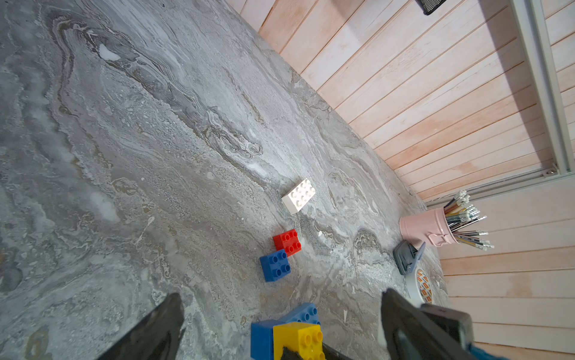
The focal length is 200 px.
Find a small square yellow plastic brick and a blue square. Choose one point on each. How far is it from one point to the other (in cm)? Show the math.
Small square yellow plastic brick: pixel (300, 336), depth ≈ 18.8 cm
Blue square: pixel (276, 268), depth ≈ 26.5 cm
Offset across the image ≈ 3.9 cm
Depth offset = 26.5 − 18.8 = 7.7 cm
Distance = √(offset across the image² + depth offset²) = √(3.9² + 7.7²) = 8.6 cm
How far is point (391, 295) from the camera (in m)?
0.086
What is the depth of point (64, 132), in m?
0.193
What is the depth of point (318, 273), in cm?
33.1
